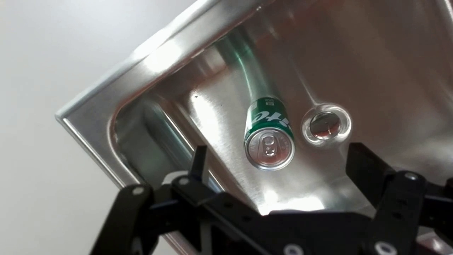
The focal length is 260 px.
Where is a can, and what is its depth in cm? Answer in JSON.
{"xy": [268, 136], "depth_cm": 27.5}
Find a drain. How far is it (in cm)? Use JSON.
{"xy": [326, 122], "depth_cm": 36.7}
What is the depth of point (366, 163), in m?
0.137
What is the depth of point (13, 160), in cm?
34.5
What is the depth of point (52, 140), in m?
0.321
